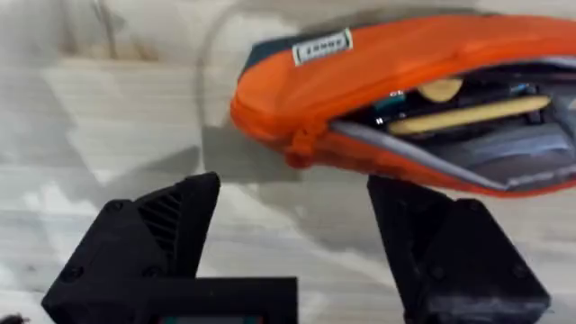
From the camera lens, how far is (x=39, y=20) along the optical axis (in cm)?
24.5

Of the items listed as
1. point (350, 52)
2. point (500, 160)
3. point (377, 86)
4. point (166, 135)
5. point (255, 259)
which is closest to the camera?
point (377, 86)

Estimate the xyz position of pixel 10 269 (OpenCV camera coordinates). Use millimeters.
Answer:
(-279, 111, 326)

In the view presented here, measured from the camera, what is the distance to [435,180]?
0.189 m

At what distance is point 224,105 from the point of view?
0.263 m

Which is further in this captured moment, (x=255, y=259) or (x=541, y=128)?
(x=255, y=259)

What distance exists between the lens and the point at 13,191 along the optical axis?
296mm

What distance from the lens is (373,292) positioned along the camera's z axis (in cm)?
31.8

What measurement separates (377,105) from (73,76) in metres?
0.234

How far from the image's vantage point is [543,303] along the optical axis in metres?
0.088

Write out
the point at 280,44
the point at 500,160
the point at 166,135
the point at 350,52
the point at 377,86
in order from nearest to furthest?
the point at 377,86 < the point at 350,52 < the point at 500,160 < the point at 280,44 < the point at 166,135

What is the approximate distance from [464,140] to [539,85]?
2.25 inches

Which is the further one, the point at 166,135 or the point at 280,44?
the point at 166,135

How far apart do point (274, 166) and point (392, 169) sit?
115mm

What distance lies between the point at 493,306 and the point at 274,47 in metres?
0.203

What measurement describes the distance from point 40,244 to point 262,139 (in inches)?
10.66

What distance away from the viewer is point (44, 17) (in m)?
0.245

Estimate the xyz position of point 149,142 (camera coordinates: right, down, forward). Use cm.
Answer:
(-11.9, -1.2, 27.5)

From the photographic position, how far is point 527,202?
281 millimetres

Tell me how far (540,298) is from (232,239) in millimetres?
251

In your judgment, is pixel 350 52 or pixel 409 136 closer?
pixel 350 52

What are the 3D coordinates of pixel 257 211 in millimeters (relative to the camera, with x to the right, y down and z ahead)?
(-30, 48, 294)

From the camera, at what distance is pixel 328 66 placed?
0.612 ft
